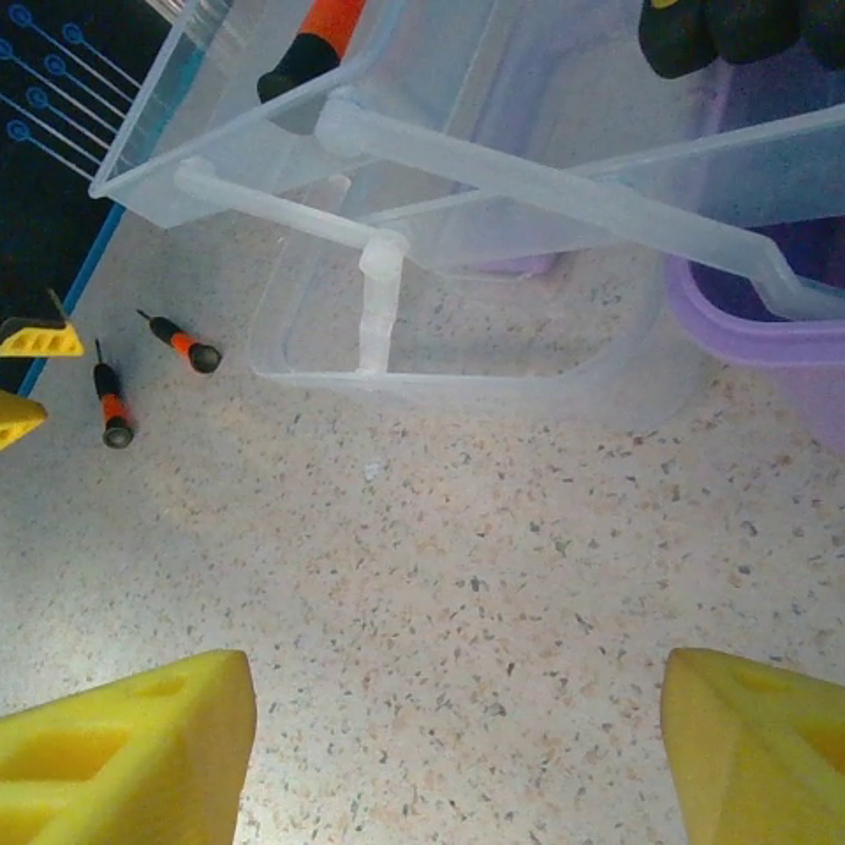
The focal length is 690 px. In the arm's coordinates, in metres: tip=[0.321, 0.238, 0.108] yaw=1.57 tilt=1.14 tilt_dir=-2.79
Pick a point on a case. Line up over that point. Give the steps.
Case: at (585, 212)
Where the gripper would land: (706, 754)
Offset right in the image: about 0.029 m (measured parallel to the ground, though from here the point appears left of the landing spot)
Offset up in the image: about 0.072 m
Image right, in the arm's axes = (cos(yaw), sin(yaw)) = (cos(1.57), sin(1.57)) = (0.001, 1.000)
Image up, in the arm's axes = (-sin(yaw), cos(yaw)) = (-1.000, 0.001)
Move = offset right * image right + offset up * image up = 0.029 * (0.001, 1.000) + 0.072 * (-1.000, 0.001) = (-0.072, 0.029) m
Target = tip + move = (0.321, 0.238) + (-0.072, 0.029) = (0.249, 0.267) m
Length of the move = sqrt((-0.072)^2 + 0.029^2) = 0.078 m
Lined up already (within 0.02 m)? 0.078 >= 0.02, so no
